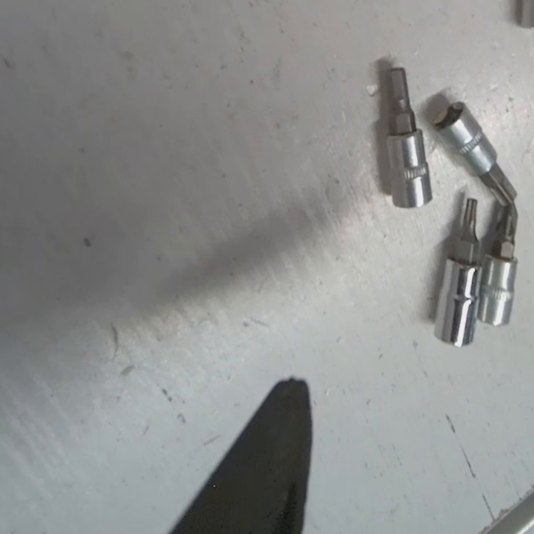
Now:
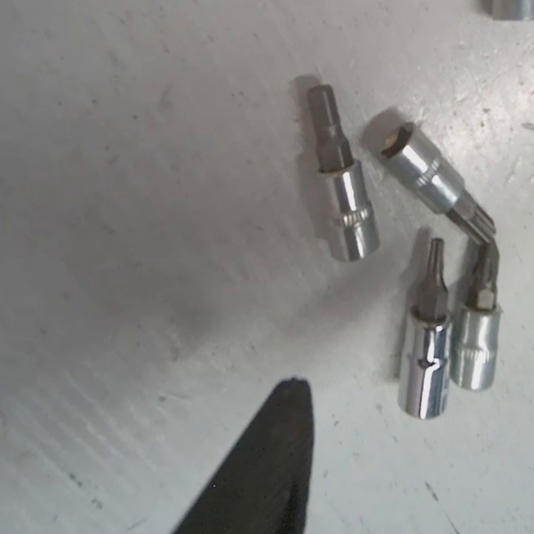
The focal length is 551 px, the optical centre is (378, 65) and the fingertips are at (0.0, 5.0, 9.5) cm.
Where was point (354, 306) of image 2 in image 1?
[403, 253]
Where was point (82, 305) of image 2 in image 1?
[192, 237]
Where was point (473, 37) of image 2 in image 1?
[505, 40]
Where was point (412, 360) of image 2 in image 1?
[448, 298]
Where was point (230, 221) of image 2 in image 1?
[314, 173]
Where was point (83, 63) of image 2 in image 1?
[218, 35]
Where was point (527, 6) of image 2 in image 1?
out of view
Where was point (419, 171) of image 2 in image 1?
[465, 141]
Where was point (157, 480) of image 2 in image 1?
[233, 399]
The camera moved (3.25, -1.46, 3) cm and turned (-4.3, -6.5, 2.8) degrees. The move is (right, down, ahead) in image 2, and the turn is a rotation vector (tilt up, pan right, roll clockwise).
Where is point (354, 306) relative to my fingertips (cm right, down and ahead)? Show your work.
Match in image 1: (403, 253)
Lens distortion: small
Corrected for the turn = (403, 253) rotated by (4.3, 6.5, -2.8) degrees = (473, 207)
Shift in x = 473 - 354 = 119 px
Pixels from centre = 473 - 378 = 95 px
Depth = (focal length * move right - pixels from centre * move ahead) / shift = (551 * 3.25 - 95 * 3) / 119 = (1790.75 - 285) / 119 = 1505.75 / 119 = 12.7 cm
Right of the camera ~ -0.6 cm
Down from the camera ~ 5.2 cm
From the fingertips = (right, down, depth) - fingertips = (-0.6, 5.2, 12.7) - (0.0, 5.0, 9.5) = (-0.6, 0.2, 3.2) cm
Between the fingers? no
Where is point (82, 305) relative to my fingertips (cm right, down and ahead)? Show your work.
Match in image 1: (192, 237)
Lens distortion: small
Corrected for the turn = (192, 237) rotated by (4.3, 6.5, -2.8) degrees = (269, 195)
Shift in x = 269 - 82 = 187 px
Pixels from centre = 269 - 378 = -109 px
Depth = (focal length * move right - pixels from centre * move ahead) / shift = (551 * 3.25 - (-109) * 3) / 187 = (1790.75 - (-327)) / 187 = 2117.75 / 187 = 11.3 cm
Right of the camera ~ -6.1 cm
Down from the camera ~ 4.6 cm
From the fingertips = (right, down, depth) - fingertips = (-6.1, 4.6, 11.3) - (0.0, 5.0, 9.5) = (-6.1, -0.4, 1.8) cm
Between the fingers? no
